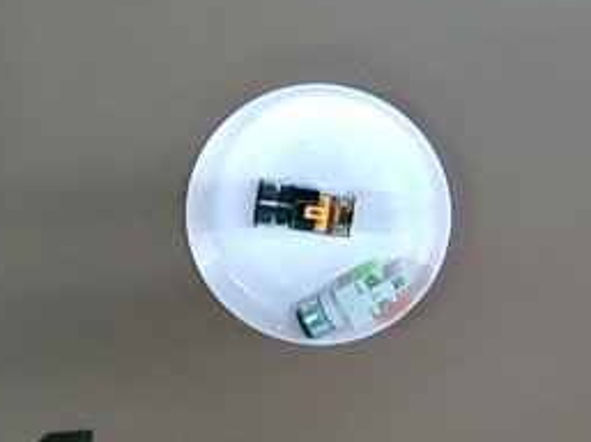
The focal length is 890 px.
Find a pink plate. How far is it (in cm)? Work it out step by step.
Pixel: (238, 256)
Edge pixels: (188, 200), (449, 229)
Size in the image = sqrt((449 - 188)**2 + (229 - 200)**2) = 263 px
Real size ~ 18.4 cm
Distance = focal length * real size / size in the image = 890 * 18.4 / 263 = 62.3 cm
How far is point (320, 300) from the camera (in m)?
0.624
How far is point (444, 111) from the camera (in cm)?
63.5
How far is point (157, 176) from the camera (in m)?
0.635
